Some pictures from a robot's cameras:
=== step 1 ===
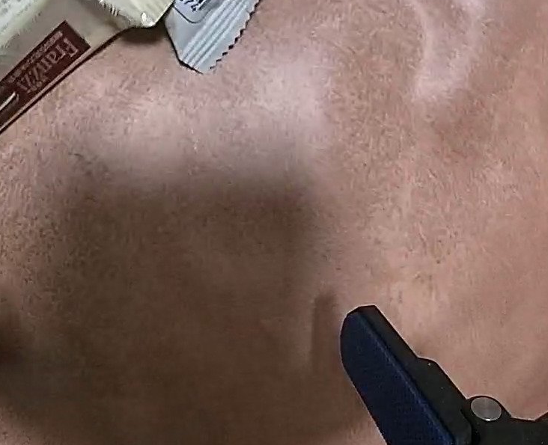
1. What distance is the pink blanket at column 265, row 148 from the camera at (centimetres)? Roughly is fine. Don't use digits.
twelve centimetres
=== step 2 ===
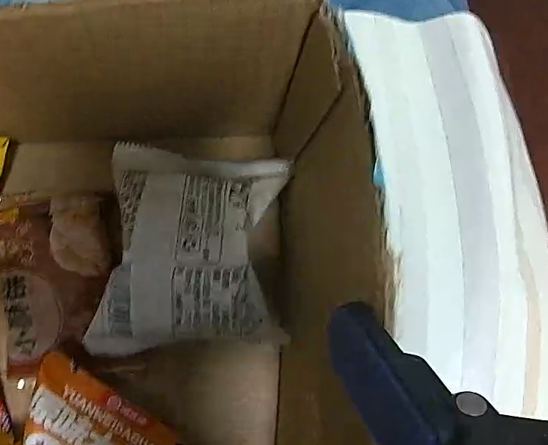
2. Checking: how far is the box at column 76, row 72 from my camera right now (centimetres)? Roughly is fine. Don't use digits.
fifteen centimetres
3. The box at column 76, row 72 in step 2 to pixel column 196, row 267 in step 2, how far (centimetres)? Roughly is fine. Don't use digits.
eight centimetres
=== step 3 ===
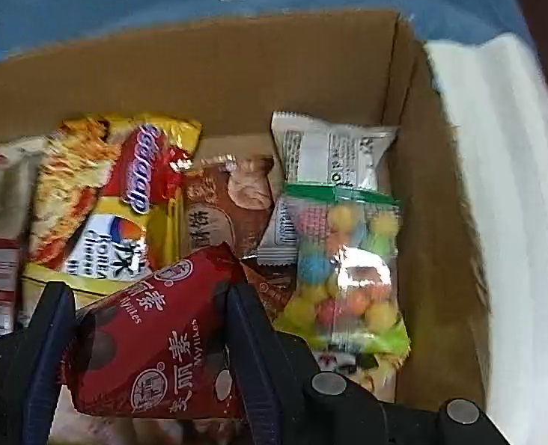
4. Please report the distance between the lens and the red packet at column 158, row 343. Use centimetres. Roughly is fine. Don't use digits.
eleven centimetres
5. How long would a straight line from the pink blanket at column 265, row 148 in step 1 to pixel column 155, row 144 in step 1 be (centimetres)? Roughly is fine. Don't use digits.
three centimetres
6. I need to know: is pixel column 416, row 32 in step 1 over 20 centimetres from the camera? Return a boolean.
false
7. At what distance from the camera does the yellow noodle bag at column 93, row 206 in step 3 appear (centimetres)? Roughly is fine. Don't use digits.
twenty-seven centimetres
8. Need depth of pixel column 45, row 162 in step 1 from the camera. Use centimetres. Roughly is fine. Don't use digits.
twelve centimetres
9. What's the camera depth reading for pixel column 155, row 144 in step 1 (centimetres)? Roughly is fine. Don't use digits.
twelve centimetres
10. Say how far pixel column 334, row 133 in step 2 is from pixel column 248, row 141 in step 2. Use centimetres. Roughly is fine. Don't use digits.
eight centimetres
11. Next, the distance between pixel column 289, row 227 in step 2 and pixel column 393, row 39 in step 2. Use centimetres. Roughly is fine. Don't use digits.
twelve centimetres
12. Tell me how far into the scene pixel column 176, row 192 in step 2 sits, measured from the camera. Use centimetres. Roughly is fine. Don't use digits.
eighteen centimetres
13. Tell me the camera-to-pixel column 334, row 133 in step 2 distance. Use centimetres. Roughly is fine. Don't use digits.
fourteen centimetres
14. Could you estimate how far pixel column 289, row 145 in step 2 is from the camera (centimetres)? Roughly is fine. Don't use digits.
nineteen centimetres
